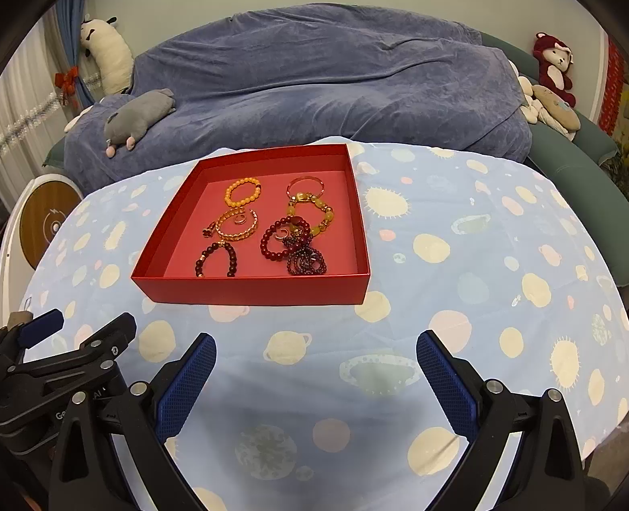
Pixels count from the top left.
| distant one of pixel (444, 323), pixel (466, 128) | pixel (466, 128) |
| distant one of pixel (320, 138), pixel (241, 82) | pixel (241, 82) |
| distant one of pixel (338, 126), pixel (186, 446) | pixel (338, 126) |
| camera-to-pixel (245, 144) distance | 31.8 inches |
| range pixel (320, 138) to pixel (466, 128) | 22.8 inches |
